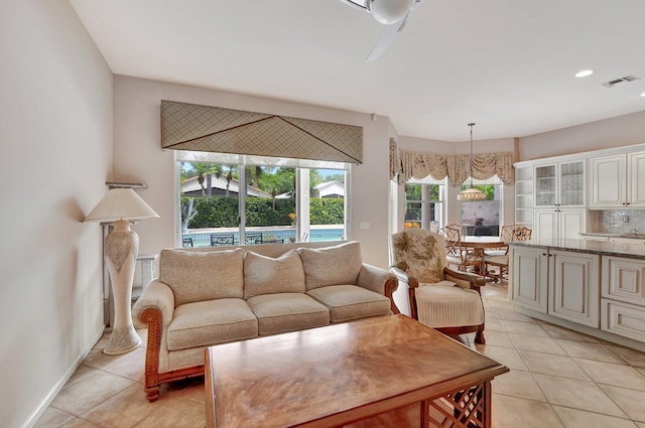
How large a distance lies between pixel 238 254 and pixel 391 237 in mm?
1692

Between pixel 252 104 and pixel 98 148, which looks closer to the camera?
pixel 98 148

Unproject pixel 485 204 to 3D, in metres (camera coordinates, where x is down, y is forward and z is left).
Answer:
(-0.20, 6.43, -3.53)

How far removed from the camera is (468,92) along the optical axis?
3809mm

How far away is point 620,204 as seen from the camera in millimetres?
4445

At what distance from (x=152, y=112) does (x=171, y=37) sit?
45.4 inches

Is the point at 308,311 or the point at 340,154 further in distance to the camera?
the point at 340,154

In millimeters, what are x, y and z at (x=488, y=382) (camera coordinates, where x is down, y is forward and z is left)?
(792, 1396, -780)

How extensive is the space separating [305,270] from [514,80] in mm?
3238

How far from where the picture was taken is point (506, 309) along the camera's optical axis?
12.2 ft

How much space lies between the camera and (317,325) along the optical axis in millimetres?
2387

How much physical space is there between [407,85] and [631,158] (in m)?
3.63

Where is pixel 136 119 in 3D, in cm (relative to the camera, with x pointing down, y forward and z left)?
(-110, 344, 216)

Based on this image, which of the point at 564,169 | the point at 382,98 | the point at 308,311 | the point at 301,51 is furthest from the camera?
the point at 564,169

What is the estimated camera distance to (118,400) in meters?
1.94

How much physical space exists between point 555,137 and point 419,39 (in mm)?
4564

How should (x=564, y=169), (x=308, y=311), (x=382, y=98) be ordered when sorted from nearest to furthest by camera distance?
(x=308, y=311) < (x=382, y=98) < (x=564, y=169)

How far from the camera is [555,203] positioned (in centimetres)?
530

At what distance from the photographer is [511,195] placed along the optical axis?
6.08 metres

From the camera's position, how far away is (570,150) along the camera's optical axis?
17.5ft

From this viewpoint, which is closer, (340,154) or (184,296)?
(184,296)

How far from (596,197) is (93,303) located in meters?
6.89

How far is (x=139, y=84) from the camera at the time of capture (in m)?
3.45
